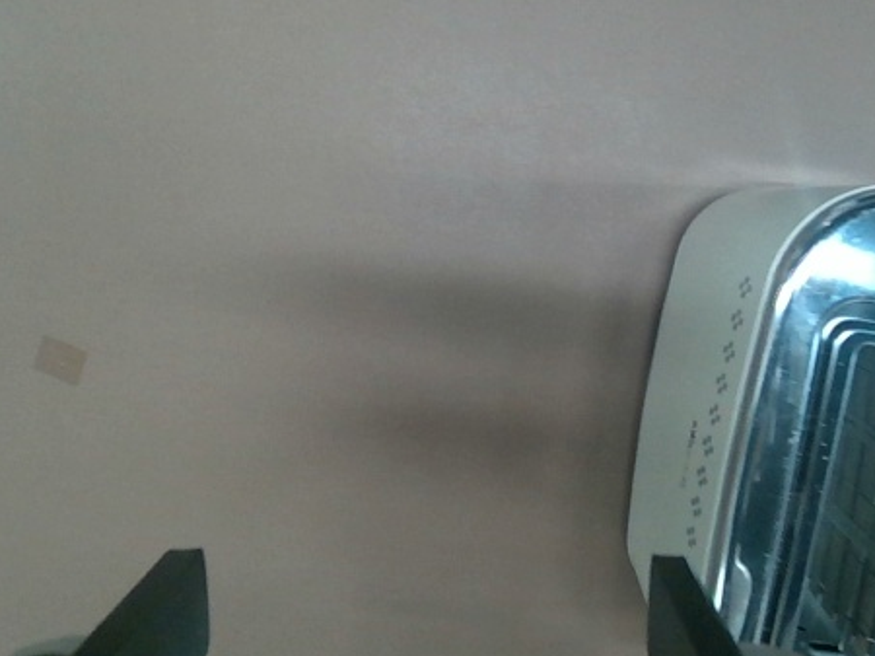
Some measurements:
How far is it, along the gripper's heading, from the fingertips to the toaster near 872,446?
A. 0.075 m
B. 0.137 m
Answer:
B.
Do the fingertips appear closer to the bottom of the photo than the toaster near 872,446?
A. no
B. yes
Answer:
B.
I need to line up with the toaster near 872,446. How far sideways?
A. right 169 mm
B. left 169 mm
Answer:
A.
